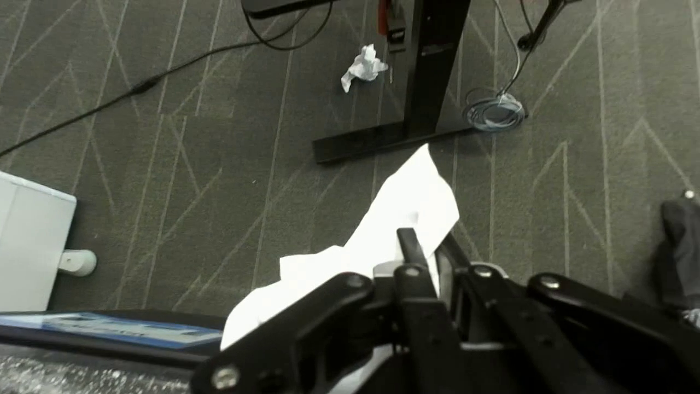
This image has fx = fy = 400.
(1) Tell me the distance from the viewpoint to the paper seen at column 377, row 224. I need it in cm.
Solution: The depth is 16.8 cm.
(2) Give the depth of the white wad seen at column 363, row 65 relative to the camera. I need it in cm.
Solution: 124.8 cm, roughly.
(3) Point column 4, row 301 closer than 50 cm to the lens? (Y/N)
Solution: N
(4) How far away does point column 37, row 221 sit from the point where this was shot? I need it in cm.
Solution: 106.2 cm or so.
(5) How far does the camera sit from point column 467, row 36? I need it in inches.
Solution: Close to 49.4 in.
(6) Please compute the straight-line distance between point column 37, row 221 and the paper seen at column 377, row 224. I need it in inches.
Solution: Roughly 48.4 in in a straight line.
